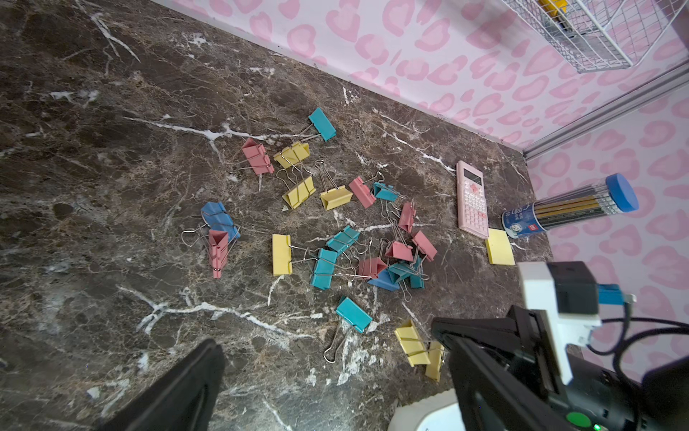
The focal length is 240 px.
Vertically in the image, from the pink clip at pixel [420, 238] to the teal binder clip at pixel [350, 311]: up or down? down
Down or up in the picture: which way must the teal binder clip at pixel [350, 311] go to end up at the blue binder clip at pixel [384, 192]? up
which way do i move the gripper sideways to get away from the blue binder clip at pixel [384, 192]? left
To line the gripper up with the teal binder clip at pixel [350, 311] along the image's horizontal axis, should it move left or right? right
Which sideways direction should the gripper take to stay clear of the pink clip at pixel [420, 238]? left
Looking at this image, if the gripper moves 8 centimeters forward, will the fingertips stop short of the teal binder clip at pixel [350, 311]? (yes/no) yes
